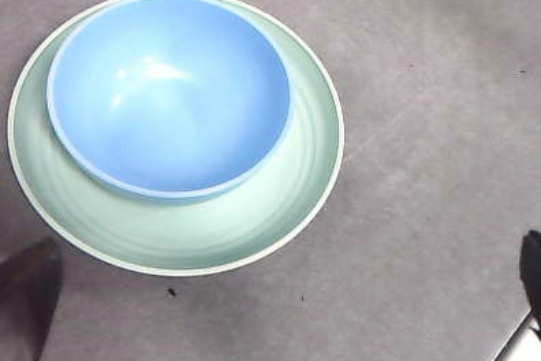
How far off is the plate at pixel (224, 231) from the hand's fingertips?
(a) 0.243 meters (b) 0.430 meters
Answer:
(a) 0.243 meters
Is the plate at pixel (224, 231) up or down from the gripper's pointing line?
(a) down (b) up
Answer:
(a) down
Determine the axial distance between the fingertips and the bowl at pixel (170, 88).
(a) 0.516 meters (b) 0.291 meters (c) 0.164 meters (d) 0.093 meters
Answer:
(b) 0.291 meters
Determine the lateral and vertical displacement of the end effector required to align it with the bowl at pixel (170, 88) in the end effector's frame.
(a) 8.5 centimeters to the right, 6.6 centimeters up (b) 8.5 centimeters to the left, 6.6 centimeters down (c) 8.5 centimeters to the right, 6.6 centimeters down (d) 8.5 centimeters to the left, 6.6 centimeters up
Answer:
(b) 8.5 centimeters to the left, 6.6 centimeters down
